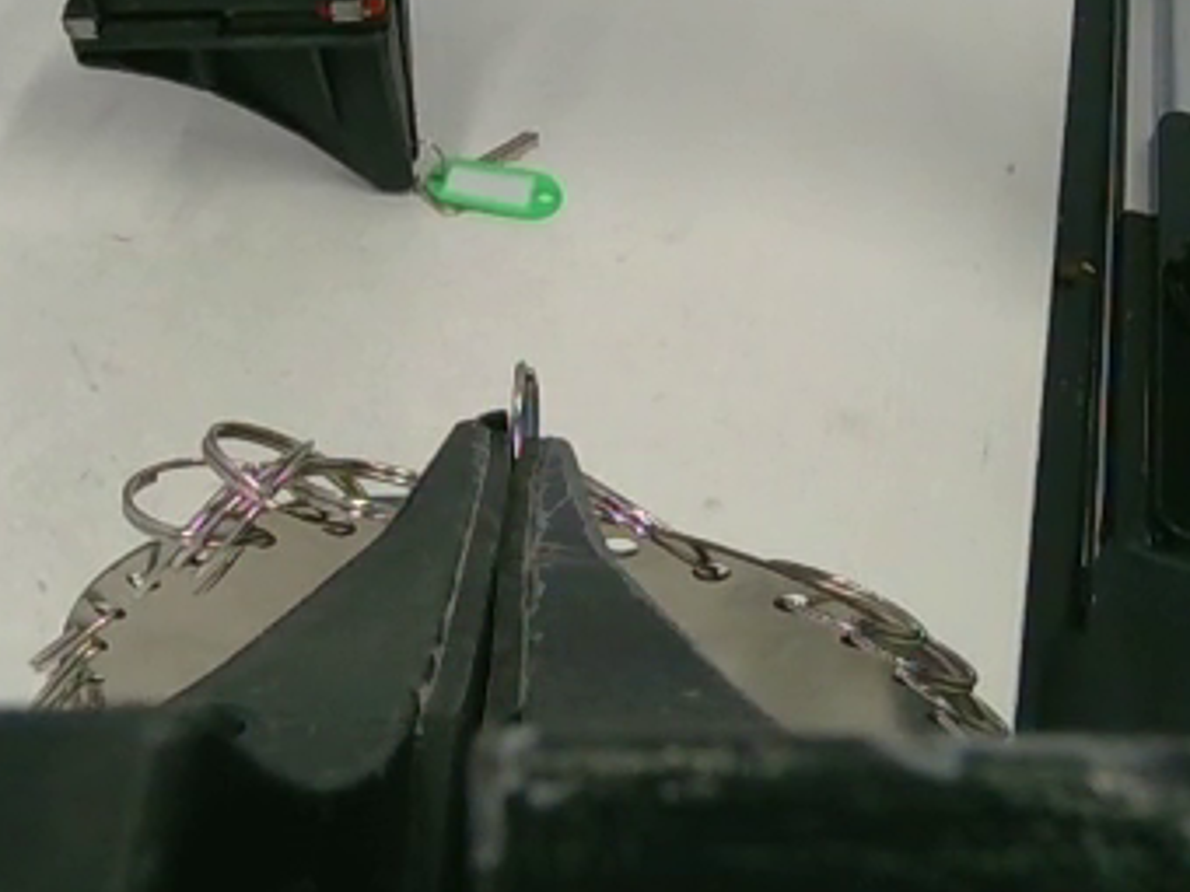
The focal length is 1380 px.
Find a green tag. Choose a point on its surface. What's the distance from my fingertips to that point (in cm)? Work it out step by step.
Where the fingertips would meet: pixel (513, 461), depth ≈ 14.9 cm
Green tag: pixel (470, 183), depth ≈ 49.3 cm
Ahead = object depth - fingertip depth = 49.3 - 14.9 = 34.4 cm
Right of the fingertips ≈ -2.7 cm
Down from the fingertips ≈ -5.9 cm
Distance = √(ahead² + right² + down²) = √(34.4² + (-2.7)² + (-5.9)²) = 35.0 cm
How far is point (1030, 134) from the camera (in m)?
0.526
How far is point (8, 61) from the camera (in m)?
0.540
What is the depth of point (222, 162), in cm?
50.3
